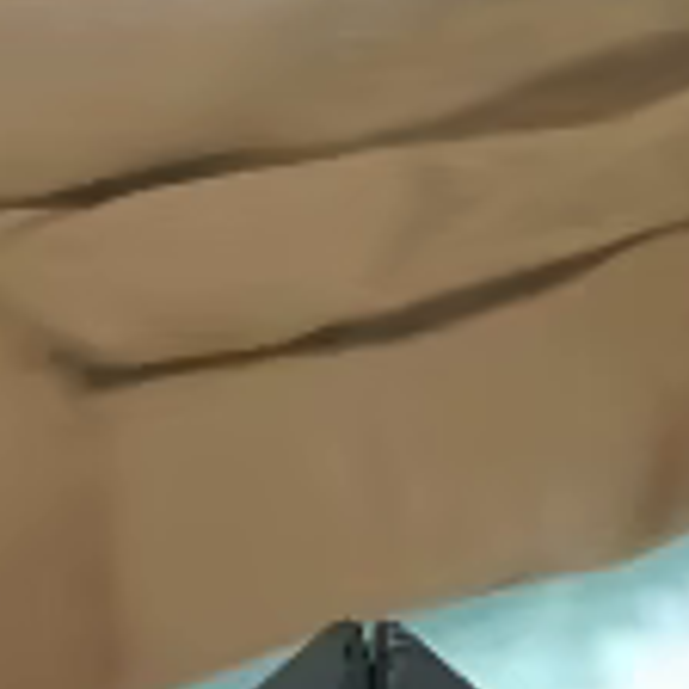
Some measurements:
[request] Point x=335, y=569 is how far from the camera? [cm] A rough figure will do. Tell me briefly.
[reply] Roughly 36 centimetres from the viewpoint.
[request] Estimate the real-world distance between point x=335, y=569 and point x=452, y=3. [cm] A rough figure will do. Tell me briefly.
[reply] 14 centimetres
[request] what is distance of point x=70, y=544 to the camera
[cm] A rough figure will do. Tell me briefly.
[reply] Maybe 32 centimetres.
